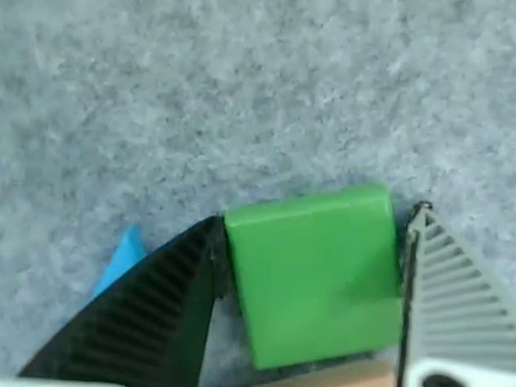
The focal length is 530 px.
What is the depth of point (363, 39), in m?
0.116
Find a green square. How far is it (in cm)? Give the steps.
Position in the image: (315, 256)
Opposite edges: (305, 196), (332, 355)
Span in pixels = √((332 − 305)² + (355 − 196)²) = 161 px
Actual span ≈ 3.6 cm
Distance = focal length × actual span / span in pixels = 530 × 3.6 / 161 = 11.9 cm
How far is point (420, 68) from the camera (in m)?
0.116
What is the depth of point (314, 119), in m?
0.117
